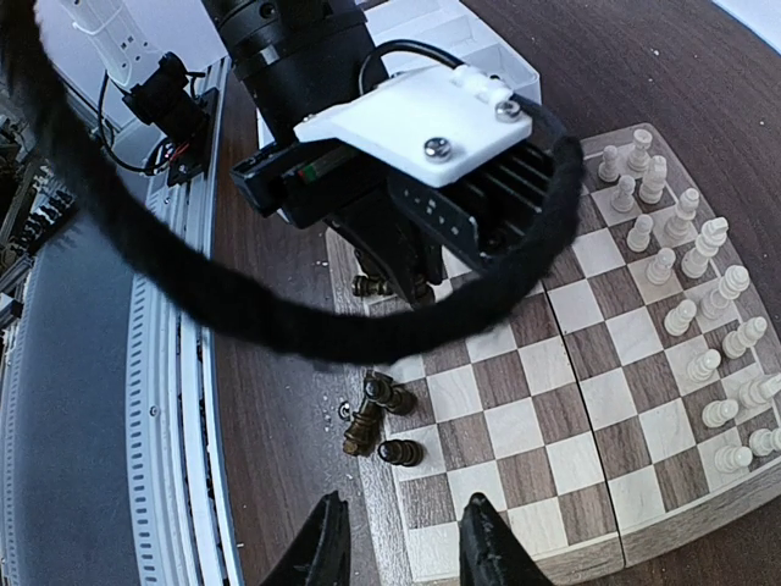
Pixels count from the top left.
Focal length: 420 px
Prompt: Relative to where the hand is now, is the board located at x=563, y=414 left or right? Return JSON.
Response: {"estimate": "right"}

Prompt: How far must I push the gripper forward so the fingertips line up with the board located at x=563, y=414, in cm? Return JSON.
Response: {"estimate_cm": 11.0}

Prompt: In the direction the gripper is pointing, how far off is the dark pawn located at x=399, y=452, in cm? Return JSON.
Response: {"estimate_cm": 9.5}

